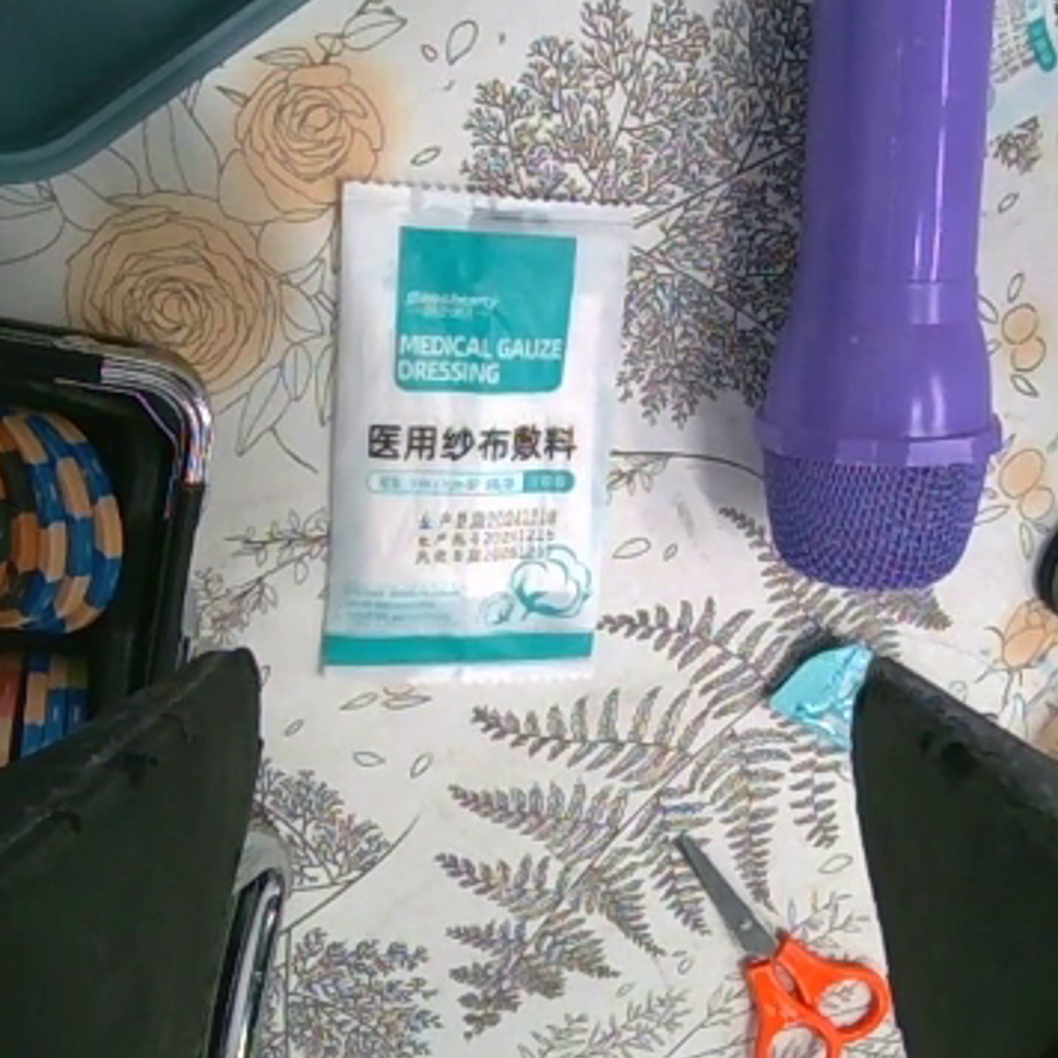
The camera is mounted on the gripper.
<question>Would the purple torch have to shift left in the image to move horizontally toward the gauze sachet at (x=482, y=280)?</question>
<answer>yes</answer>
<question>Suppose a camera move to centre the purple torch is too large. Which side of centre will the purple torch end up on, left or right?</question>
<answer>left</answer>
